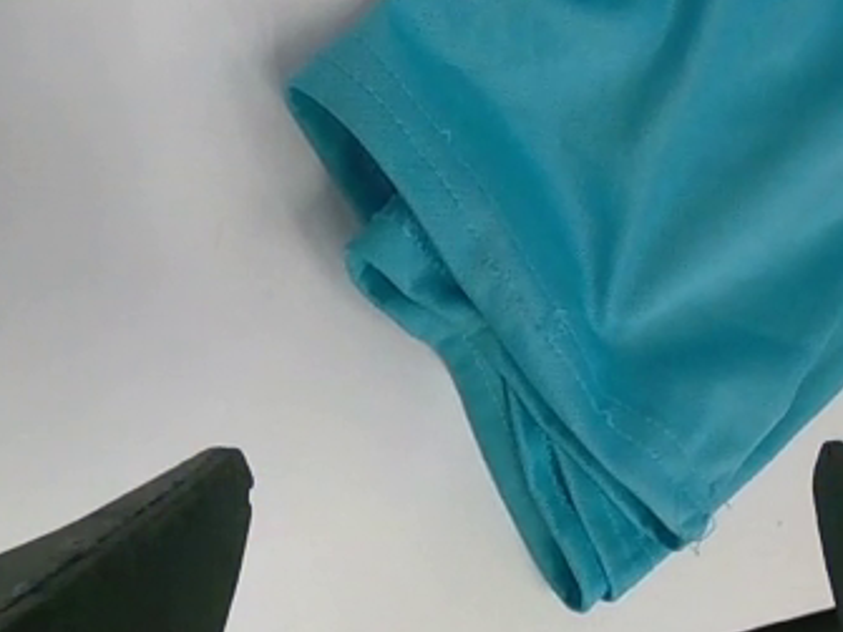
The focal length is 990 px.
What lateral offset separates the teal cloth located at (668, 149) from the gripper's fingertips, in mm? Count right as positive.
+34

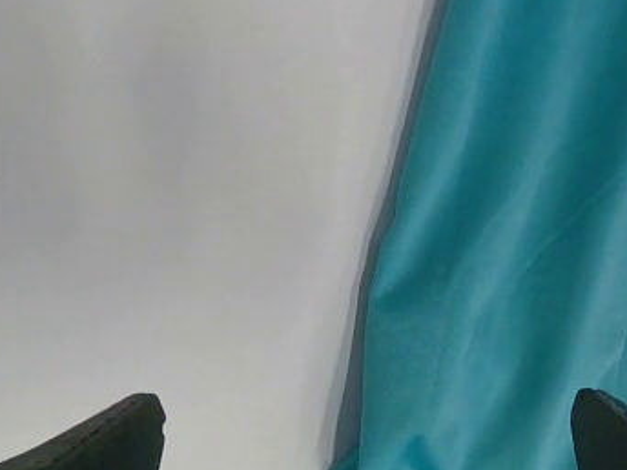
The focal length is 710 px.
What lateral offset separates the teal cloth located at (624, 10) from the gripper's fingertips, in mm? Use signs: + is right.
+95

